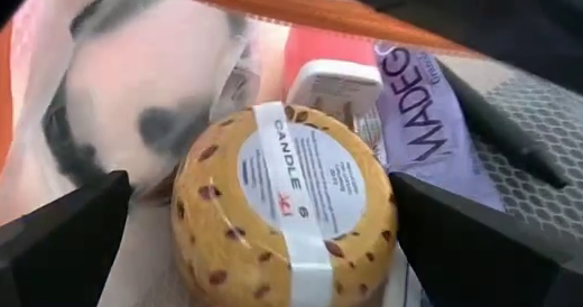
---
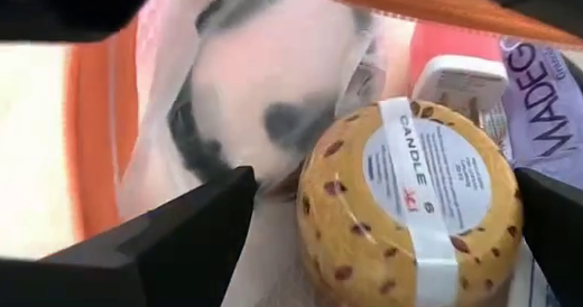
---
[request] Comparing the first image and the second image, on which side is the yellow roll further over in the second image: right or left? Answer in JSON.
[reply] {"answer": "right"}
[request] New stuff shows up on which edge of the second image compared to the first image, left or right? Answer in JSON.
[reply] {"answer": "left"}
